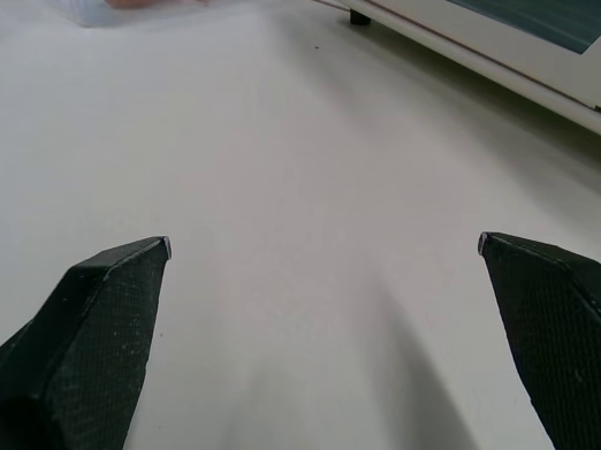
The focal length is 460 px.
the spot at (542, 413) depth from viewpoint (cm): 8
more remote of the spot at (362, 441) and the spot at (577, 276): spot at (362, 441)
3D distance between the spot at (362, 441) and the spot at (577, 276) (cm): 7
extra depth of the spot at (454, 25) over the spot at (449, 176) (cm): 5
